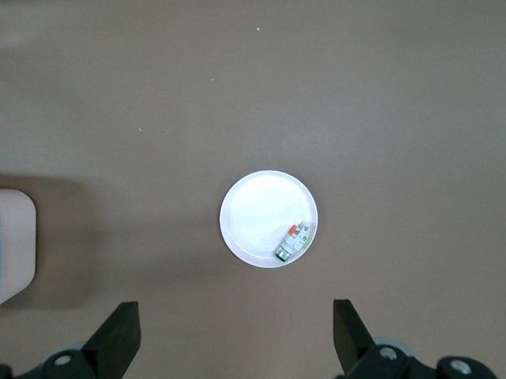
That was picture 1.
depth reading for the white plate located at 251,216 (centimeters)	63.3
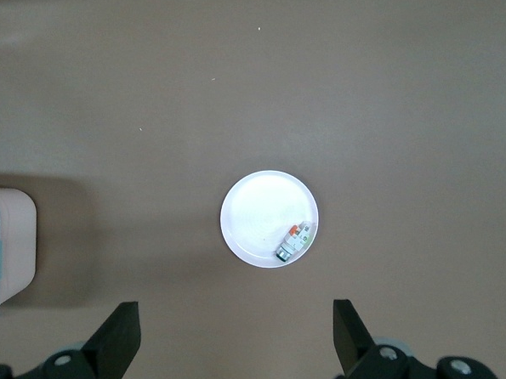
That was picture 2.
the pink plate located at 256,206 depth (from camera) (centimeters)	63.1
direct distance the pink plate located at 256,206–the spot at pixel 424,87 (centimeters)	39.9
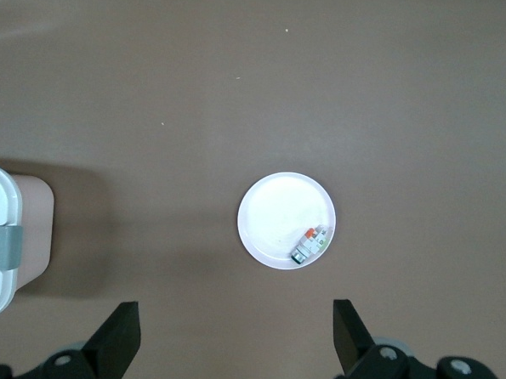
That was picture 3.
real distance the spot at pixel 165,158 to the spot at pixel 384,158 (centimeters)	42.0
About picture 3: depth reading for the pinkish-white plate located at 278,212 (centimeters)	63.2
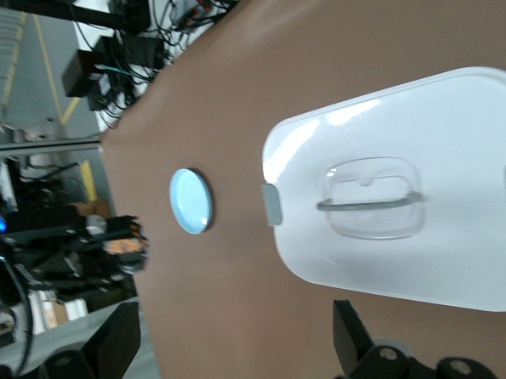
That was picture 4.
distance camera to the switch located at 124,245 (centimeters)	36.5
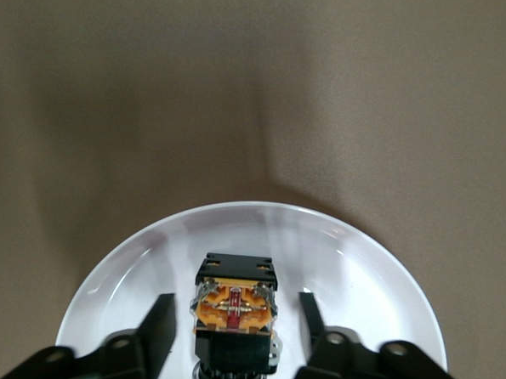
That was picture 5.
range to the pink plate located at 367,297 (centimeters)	16.0
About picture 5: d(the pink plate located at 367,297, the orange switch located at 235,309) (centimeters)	6.7
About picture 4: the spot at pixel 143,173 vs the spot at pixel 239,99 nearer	spot at pixel 239,99
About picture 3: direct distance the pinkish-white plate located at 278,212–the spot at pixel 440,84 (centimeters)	39.7
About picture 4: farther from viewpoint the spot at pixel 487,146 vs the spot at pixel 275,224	spot at pixel 275,224
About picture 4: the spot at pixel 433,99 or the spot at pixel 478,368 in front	spot at pixel 478,368
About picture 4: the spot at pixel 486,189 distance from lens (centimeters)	30.0
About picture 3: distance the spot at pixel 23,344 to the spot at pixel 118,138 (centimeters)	44.5
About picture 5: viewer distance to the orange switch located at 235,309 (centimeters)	13.8
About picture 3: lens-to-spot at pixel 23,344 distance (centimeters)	64.7
